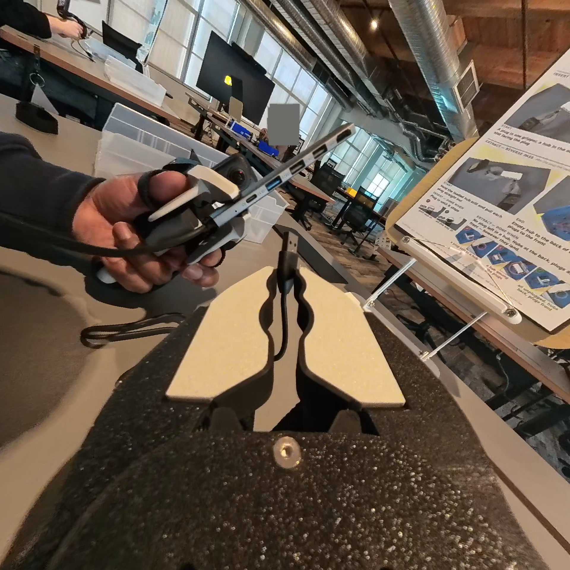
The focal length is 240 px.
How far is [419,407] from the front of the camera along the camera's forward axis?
63 millimetres

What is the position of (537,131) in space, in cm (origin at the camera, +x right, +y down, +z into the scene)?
(40.5, -24.5, 38.3)

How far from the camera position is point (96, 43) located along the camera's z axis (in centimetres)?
179.9

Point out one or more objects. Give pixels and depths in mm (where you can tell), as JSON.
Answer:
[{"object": "black USB cable", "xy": [285, 311]}, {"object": "thick dark cord", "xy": [61, 243]}, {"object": "slim grey hub", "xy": [286, 179], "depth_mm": 170}, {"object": "metal connector", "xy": [290, 242], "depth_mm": 145}, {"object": "white stand", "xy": [456, 286], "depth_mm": 402}, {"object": "printed instruction board", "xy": [493, 197], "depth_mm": 399}]

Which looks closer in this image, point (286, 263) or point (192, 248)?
point (286, 263)

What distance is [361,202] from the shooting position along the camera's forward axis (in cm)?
424.8

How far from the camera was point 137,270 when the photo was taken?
0.212 m

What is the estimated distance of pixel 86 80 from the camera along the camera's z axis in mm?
1276

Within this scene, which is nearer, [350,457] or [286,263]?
[350,457]

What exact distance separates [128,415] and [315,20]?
21.968 ft

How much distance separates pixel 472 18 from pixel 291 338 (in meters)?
5.439

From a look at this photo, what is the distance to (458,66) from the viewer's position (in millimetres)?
3193

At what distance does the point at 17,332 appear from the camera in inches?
6.70

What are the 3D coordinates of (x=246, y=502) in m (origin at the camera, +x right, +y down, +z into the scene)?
(-0.007, 0.039, 0.043)

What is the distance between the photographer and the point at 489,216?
0.395 metres

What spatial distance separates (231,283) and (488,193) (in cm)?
45.2

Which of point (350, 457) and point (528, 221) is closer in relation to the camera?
point (350, 457)

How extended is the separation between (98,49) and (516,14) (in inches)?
156.43
